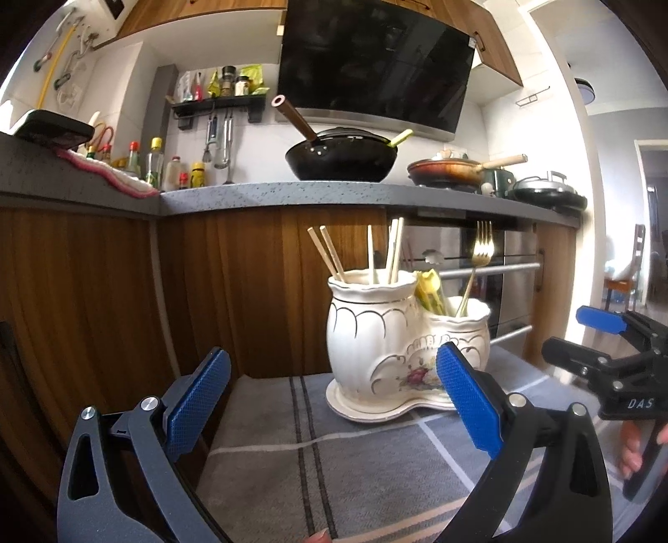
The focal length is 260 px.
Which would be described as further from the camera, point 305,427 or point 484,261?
point 484,261

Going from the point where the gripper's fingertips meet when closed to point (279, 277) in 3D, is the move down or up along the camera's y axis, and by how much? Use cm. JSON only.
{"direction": "up", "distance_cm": 3.2}

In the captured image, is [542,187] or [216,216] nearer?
[216,216]

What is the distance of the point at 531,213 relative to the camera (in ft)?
2.034

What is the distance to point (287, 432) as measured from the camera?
0.226 meters

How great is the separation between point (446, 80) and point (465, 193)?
83.8 cm

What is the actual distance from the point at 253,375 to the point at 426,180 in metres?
0.860

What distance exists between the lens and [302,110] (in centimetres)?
90.2

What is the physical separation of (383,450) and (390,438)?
1.9cm

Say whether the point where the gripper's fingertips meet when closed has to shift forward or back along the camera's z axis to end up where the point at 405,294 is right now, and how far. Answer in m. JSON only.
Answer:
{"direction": "forward", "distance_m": 0.085}

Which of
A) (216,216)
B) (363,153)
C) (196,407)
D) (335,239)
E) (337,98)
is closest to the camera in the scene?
(196,407)

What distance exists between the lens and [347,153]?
0.639 metres

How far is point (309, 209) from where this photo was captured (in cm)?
47.8

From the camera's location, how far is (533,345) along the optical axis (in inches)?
29.81

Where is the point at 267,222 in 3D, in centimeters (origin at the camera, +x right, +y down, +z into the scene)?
(-12.5, -9.9, 46.1)

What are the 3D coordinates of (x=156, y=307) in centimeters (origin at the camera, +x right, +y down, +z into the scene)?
(-33.9, 6.0, 40.2)

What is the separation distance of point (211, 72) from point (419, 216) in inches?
38.58

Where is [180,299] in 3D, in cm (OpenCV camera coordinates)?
(-29.9, 4.5, 43.7)

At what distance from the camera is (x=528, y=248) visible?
0.666 meters

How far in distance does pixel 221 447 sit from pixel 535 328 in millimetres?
1032

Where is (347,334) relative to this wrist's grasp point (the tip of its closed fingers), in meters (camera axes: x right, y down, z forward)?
(0.011, 0.015, 0.086)

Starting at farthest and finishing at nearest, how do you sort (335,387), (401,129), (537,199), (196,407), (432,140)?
1. (432,140)
2. (401,129)
3. (537,199)
4. (335,387)
5. (196,407)

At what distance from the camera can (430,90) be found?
2.988 ft

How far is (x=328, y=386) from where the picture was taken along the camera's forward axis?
0.906ft

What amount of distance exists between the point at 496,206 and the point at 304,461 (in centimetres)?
69.2

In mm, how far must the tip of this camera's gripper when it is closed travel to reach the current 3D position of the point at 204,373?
68

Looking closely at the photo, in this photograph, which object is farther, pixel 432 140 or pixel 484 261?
pixel 432 140
